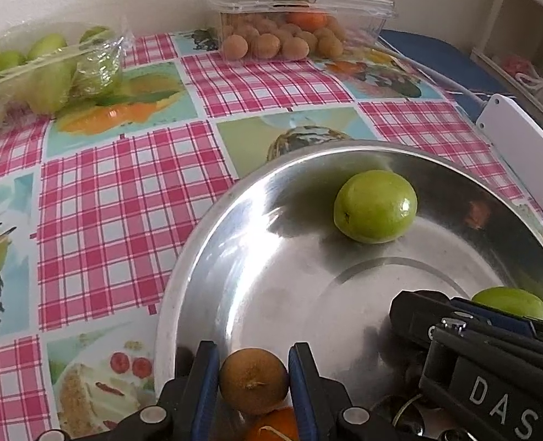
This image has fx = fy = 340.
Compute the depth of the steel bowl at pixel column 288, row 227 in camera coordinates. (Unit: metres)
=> Its depth is about 0.177 metres.
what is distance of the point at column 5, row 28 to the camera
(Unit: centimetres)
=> I'd say 24.4 centimetres.
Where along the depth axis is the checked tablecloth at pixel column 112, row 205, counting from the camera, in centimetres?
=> Its depth is about 18.0 centimetres.
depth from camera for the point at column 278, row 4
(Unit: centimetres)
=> 23.7 centimetres.
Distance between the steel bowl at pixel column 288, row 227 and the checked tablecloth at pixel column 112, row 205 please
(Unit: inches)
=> Around 4.0 inches, point to point.
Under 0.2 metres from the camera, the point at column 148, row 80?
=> no
